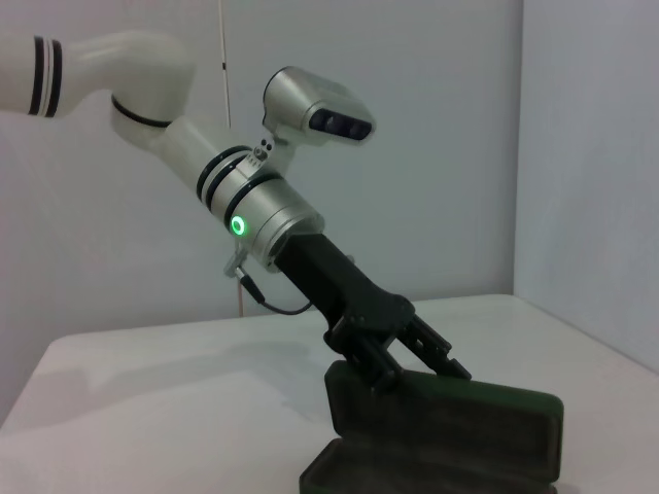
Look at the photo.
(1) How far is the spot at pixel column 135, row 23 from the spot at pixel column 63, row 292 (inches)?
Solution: 13.0 in
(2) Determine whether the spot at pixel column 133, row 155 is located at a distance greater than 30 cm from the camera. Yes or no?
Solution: yes
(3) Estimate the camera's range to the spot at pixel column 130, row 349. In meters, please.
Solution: 0.721 m
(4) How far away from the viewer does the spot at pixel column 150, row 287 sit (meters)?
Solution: 0.787 m
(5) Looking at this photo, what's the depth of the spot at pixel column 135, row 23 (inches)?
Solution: 28.2 in
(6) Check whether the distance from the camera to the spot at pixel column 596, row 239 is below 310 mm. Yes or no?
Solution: no
